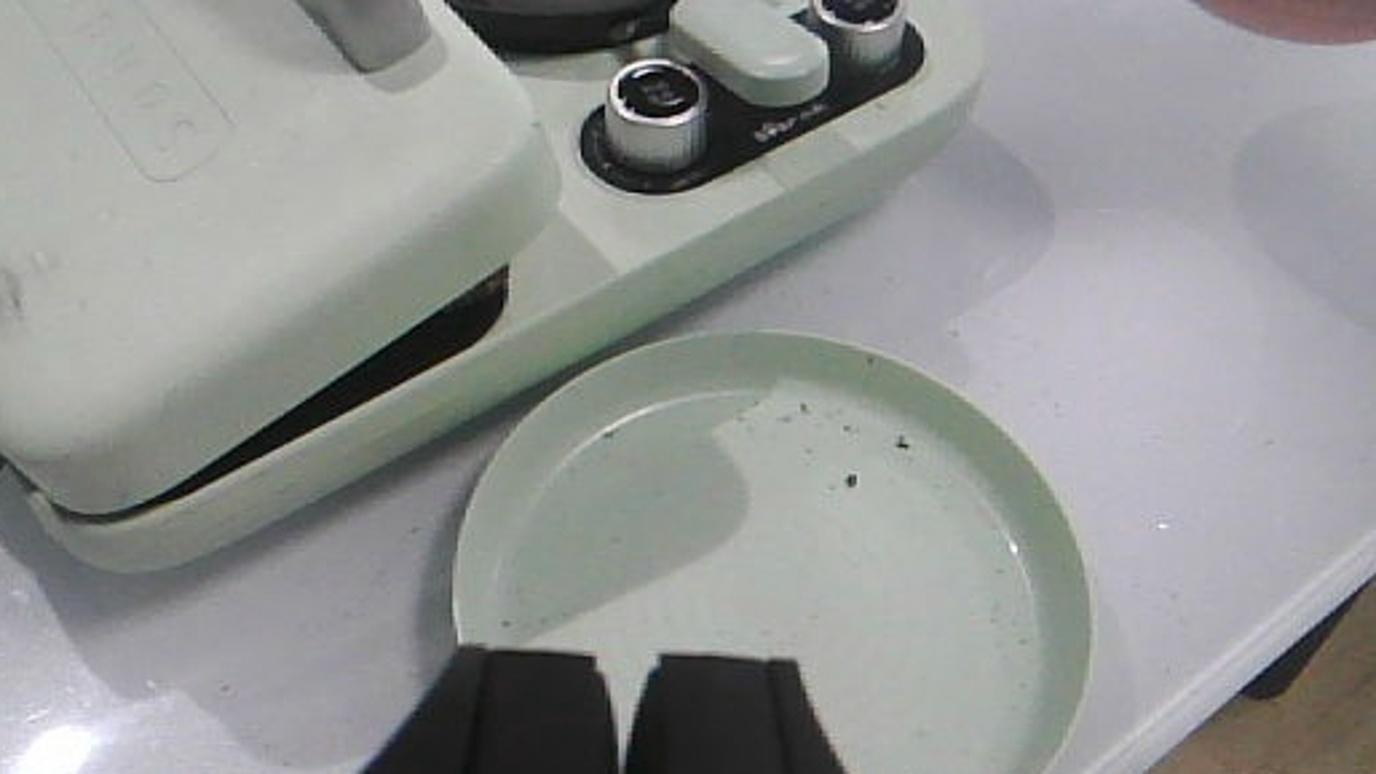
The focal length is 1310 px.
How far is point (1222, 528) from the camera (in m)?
0.415
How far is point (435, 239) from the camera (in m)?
0.339
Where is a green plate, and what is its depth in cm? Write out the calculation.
Pixel: (724, 494)
Edges: (523, 423), (1078, 696)
Span in pixels = sqrt((1078 - 523)^2 + (696 - 423)^2) = 619 px
Actual span ≈ 18.2 cm
Depth = focal length * actual span / span in pixels = 1310 * 18.2 / 619 = 38.5 cm
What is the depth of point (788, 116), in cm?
43.8
